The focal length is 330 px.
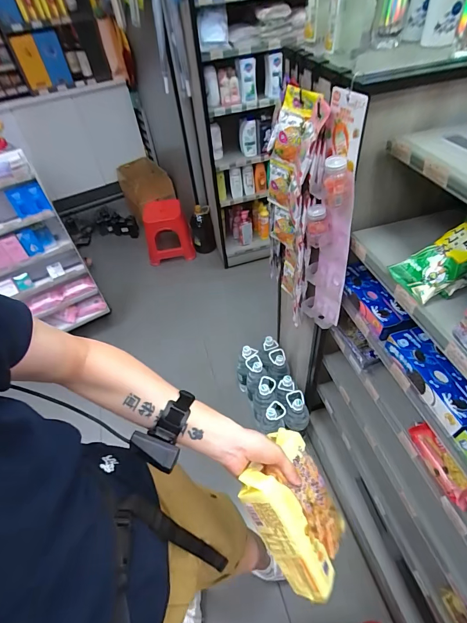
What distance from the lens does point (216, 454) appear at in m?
0.473

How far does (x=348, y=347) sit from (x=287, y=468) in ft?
1.582

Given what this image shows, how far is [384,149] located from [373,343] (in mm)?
419

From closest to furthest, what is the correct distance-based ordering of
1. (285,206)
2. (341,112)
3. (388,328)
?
(341,112) < (388,328) < (285,206)

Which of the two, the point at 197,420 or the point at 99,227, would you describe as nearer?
the point at 197,420

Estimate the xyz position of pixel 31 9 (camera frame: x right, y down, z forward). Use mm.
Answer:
(-1200, -1797, 1978)

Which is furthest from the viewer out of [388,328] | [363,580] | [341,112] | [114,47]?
[114,47]

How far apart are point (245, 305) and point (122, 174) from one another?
4.684 feet

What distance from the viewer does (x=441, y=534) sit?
790 millimetres

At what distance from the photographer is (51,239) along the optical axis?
5.073 ft

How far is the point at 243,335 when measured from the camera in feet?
7.798

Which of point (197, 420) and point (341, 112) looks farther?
point (341, 112)

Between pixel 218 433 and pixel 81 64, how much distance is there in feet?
8.983

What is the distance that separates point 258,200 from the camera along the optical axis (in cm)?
207.1

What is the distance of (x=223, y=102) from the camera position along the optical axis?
1641 millimetres

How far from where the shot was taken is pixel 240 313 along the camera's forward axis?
2.335 m

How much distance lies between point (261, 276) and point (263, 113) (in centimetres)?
90.4

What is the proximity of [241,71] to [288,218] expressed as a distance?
1.208 metres

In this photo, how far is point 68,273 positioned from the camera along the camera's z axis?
162.7 centimetres

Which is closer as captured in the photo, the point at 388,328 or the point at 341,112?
the point at 341,112

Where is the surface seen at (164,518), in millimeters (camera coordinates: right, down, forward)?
(-101, 305, 491)

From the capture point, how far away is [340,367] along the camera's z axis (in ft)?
3.624

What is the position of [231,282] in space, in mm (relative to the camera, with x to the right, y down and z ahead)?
(-13, -203, 2270)
